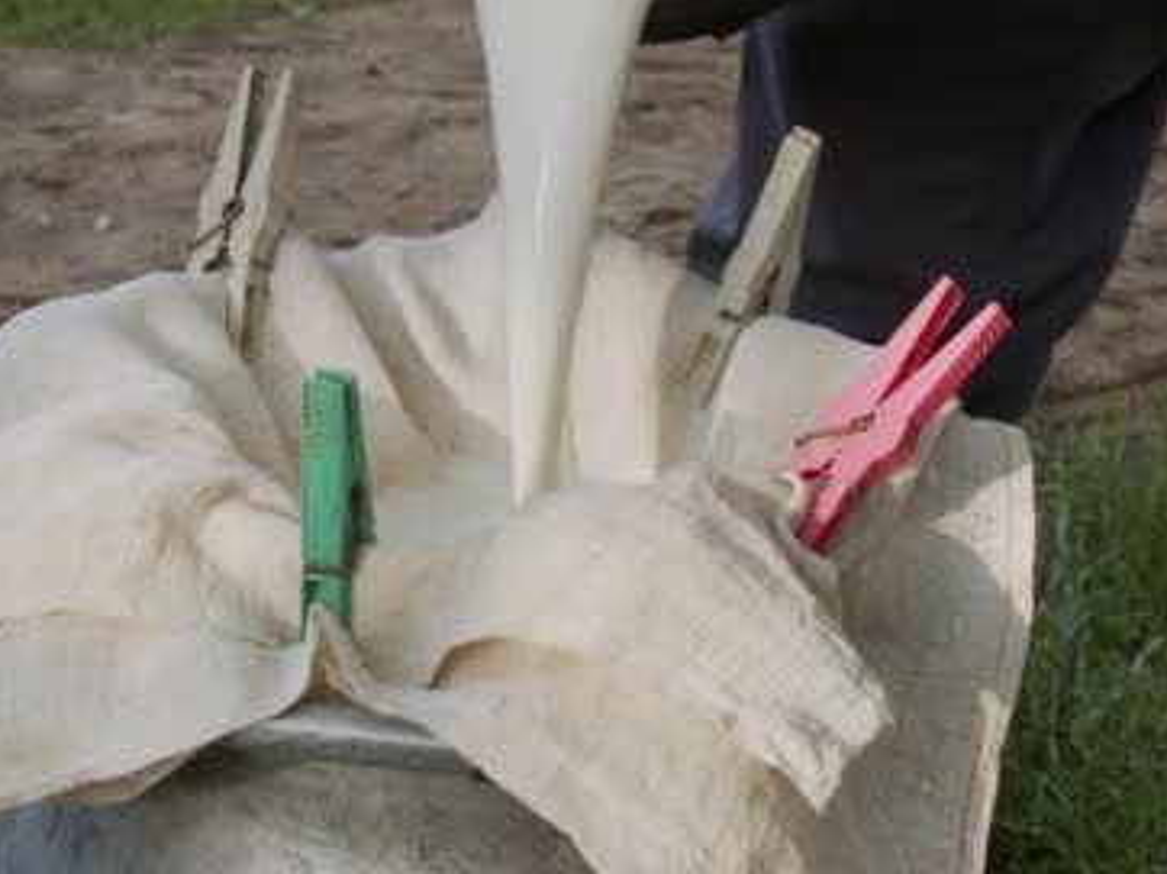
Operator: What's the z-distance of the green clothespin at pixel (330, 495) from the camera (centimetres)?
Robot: Approx. 112.8 centimeters
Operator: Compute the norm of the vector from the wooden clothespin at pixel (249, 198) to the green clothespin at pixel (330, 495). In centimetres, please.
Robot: Approx. 19.2 centimeters
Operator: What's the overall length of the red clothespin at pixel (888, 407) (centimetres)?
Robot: Approx. 7.6 centimeters
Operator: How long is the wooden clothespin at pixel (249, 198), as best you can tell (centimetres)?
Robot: Approx. 7.5 centimeters
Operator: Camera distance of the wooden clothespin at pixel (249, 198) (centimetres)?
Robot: Approx. 130.2 centimeters
